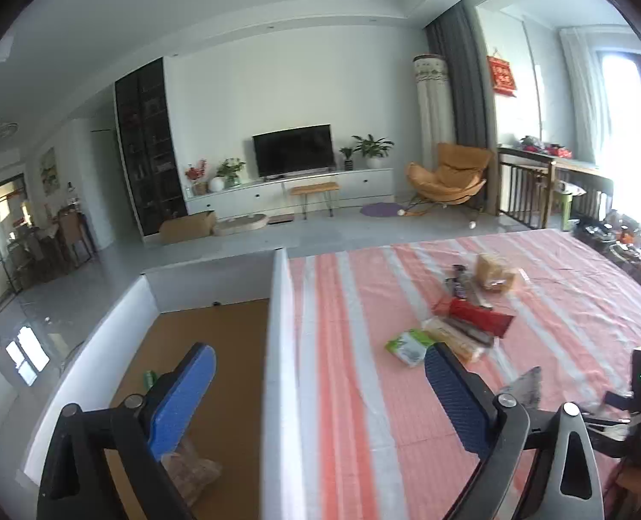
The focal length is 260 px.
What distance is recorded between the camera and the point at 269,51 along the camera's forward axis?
230.9 cm

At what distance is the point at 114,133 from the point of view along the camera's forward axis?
2.75 m

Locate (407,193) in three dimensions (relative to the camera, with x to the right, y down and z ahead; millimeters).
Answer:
(1019, -791, 2910)

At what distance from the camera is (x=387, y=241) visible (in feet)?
6.36

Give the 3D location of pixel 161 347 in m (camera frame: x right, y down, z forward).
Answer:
(-0.277, 0.150, 0.378)

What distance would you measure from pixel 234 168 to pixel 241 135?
1.309 ft

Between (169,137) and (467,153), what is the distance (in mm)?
3289

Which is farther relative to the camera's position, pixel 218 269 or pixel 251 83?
pixel 251 83

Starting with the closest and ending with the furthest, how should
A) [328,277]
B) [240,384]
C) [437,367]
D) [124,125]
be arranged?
[437,367], [240,384], [328,277], [124,125]

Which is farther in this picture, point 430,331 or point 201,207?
point 201,207

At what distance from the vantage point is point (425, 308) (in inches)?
16.15

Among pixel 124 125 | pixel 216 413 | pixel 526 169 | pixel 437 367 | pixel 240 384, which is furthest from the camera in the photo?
pixel 124 125

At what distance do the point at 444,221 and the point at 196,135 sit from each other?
2877 mm

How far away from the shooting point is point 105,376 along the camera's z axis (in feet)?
0.94

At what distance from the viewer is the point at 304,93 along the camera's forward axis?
2.54 metres

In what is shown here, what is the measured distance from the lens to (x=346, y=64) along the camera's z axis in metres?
2.39

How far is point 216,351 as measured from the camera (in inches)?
14.57

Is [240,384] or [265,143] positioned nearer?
[240,384]

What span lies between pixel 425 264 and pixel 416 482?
1.456ft

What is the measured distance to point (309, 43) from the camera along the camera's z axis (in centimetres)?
228.0

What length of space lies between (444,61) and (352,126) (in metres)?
1.34

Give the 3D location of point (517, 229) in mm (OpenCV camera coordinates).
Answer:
(1688, -275, 1787)

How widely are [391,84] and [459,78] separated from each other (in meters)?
0.82
